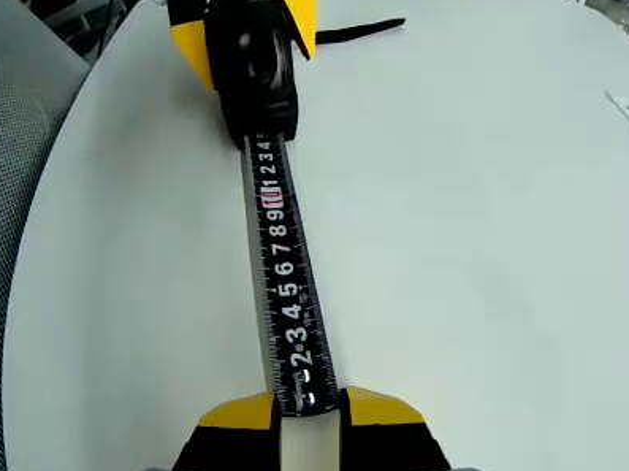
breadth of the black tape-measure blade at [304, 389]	22 millimeters
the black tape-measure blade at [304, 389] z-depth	115 millimeters
